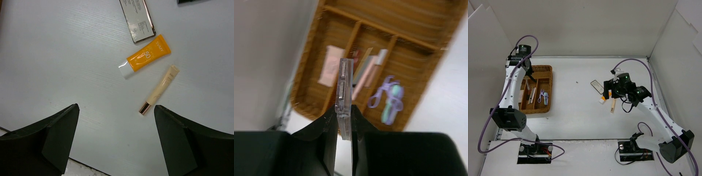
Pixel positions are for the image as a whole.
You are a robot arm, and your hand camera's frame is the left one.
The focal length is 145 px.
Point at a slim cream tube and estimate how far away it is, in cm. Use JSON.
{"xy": [158, 90], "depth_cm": 30.8}
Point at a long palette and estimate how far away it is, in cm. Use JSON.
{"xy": [137, 20], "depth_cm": 31.2}
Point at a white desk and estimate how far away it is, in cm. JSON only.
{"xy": [54, 55], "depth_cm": 36.0}
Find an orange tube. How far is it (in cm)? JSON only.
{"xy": [146, 57], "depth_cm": 30.5}
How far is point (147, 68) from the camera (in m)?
0.32
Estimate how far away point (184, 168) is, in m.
0.08
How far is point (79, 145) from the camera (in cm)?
36.4
